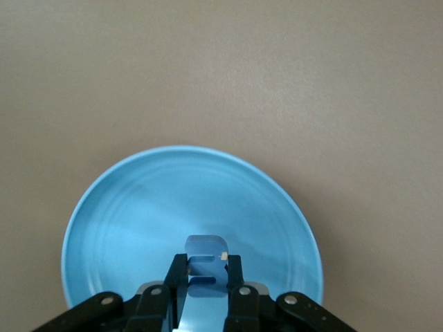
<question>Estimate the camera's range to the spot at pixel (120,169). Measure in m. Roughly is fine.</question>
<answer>About 0.19 m</answer>
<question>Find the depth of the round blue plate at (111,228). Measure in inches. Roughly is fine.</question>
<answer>About 8 in</answer>
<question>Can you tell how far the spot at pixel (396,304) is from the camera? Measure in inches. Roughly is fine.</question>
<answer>About 8 in</answer>
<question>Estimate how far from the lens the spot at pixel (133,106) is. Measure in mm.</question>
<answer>About 213 mm</answer>
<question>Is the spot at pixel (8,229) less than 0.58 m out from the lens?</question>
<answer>Yes</answer>
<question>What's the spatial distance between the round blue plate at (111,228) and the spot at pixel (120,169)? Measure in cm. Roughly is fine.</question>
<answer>About 5 cm</answer>
